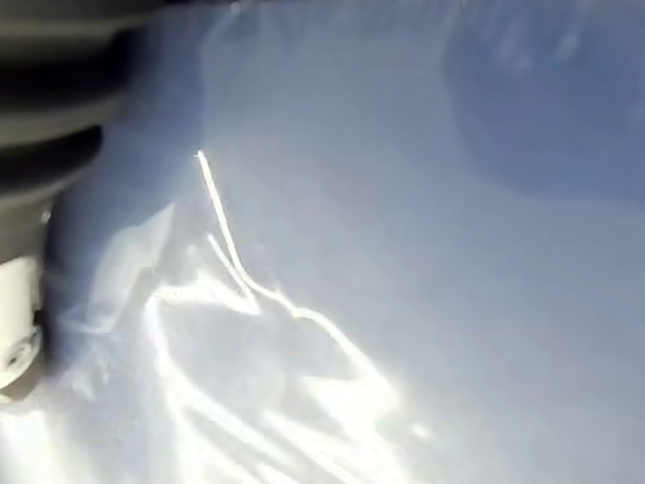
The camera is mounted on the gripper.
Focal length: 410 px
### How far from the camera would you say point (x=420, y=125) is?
3.5 in.

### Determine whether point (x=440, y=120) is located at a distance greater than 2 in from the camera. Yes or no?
Yes.

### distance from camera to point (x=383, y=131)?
3.5 in.

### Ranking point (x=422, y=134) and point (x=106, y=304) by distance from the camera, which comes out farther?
Point (x=106, y=304).

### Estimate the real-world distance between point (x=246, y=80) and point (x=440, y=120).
1.8 in.

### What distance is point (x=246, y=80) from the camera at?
3.8 in.

